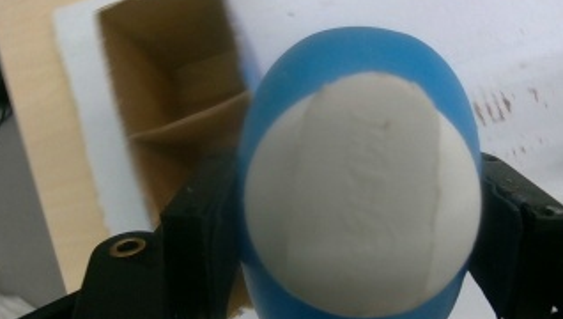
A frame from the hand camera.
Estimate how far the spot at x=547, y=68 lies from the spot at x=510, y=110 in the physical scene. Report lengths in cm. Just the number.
6.5

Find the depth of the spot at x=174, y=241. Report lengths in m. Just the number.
0.073

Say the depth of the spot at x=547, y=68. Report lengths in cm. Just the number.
41.5

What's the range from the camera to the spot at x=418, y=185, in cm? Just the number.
6.7

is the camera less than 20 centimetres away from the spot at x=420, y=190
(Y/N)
Y

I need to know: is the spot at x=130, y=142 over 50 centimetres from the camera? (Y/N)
N

